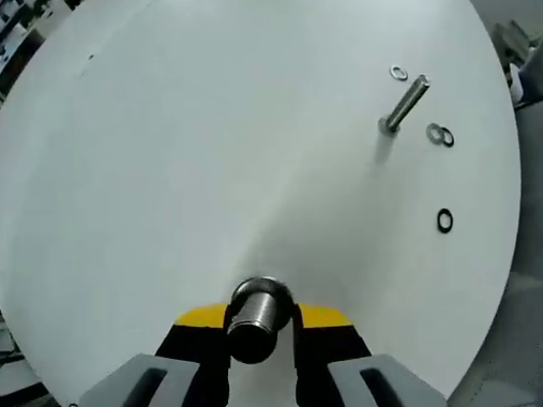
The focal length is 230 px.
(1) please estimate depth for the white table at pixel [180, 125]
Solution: 16.6cm
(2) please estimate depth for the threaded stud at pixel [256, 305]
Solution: 10.0cm
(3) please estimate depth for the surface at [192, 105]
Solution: 16.9cm
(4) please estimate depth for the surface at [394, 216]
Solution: 14.4cm
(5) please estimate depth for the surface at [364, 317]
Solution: 13.2cm
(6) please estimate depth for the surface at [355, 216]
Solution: 14.5cm
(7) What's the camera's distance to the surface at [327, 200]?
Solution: 14.8cm
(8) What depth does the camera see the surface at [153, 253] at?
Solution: 14.8cm
